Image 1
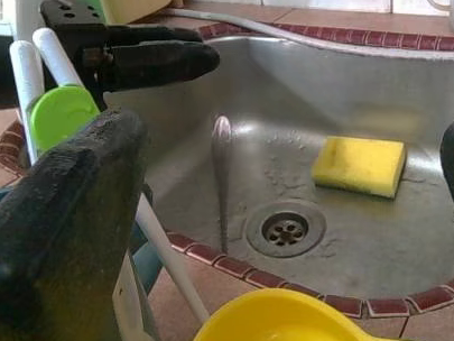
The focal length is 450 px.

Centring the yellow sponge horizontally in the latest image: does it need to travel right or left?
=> left
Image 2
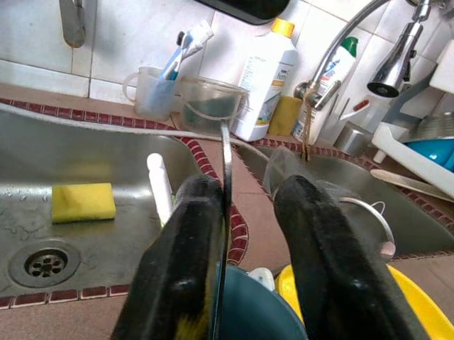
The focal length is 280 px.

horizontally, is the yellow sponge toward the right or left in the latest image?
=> left
